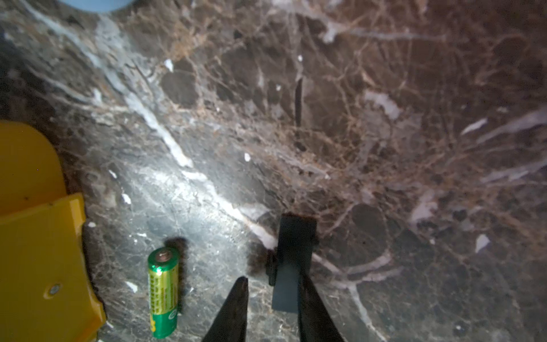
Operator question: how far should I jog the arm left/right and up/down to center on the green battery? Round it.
left: 2 in / down: 0 in

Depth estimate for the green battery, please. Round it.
4 in

